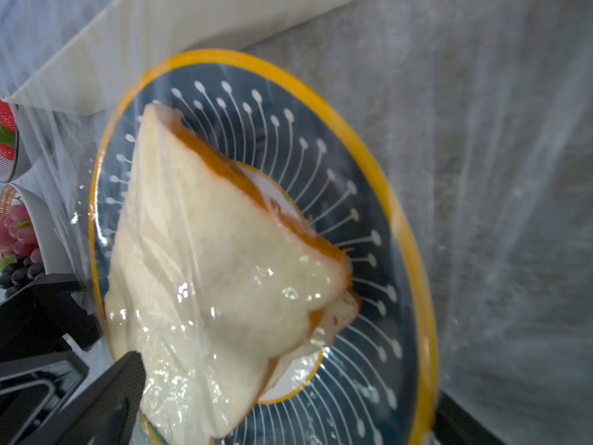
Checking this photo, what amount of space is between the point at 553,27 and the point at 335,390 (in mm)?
139

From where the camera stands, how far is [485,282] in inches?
3.73

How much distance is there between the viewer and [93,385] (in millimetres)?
64

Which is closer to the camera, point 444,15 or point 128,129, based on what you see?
point 444,15

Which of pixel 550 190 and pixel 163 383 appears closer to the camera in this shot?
pixel 550 190

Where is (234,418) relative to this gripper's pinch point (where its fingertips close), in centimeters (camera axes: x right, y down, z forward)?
(-1.6, 2.7, 0.8)

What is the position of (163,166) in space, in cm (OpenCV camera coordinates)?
(-5.4, -2.1, 9.4)

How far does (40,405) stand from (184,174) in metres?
0.129

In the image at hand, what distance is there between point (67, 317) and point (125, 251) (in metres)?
0.118

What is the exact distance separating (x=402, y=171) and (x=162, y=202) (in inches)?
3.80

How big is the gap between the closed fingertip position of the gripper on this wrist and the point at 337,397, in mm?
41

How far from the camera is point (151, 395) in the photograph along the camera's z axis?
4.77 inches

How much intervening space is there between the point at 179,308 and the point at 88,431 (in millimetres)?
52

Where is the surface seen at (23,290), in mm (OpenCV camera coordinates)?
(-200, 47, 160)

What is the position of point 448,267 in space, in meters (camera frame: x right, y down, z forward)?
(0.055, 0.015, 0.099)

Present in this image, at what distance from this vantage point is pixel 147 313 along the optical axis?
116mm

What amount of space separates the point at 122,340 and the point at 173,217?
0.292 feet

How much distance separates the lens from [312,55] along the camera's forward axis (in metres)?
0.107

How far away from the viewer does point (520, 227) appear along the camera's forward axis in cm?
8.9

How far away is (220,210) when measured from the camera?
0.284 feet

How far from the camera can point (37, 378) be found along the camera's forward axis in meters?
0.104

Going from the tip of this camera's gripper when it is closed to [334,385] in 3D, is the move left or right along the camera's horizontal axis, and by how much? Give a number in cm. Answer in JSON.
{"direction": "right", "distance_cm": 2.7}

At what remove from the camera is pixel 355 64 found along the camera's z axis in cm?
10.3

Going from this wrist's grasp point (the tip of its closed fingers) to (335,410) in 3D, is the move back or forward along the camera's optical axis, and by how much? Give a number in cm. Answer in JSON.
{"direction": "forward", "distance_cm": 2.1}
